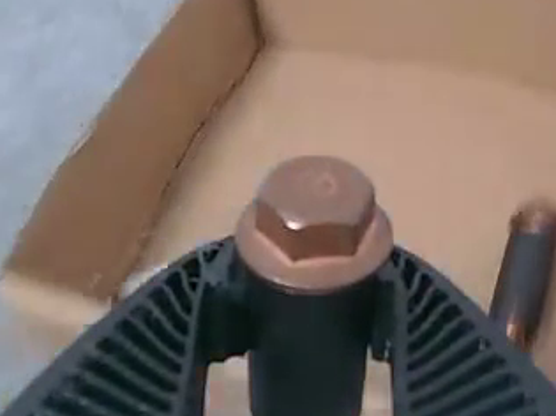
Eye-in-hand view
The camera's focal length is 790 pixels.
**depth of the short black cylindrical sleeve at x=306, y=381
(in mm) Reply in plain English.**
Seen from the camera, the short black cylindrical sleeve at x=306, y=381 lies at a depth of 124 mm.

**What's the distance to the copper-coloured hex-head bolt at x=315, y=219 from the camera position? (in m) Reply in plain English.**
Along the camera's viewing axis, the copper-coloured hex-head bolt at x=315, y=219 is 0.108 m out.

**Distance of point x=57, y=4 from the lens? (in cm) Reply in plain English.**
Point x=57, y=4 appears at a camera distance of 43.3 cm.

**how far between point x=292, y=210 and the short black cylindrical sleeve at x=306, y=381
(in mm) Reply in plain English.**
Going straight from point x=292, y=210 to the short black cylindrical sleeve at x=306, y=381 covers 30 mm.

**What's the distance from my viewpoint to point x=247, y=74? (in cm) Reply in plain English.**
The distance between the lens and point x=247, y=74 is 37.6 cm.

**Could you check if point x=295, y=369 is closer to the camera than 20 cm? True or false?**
True.

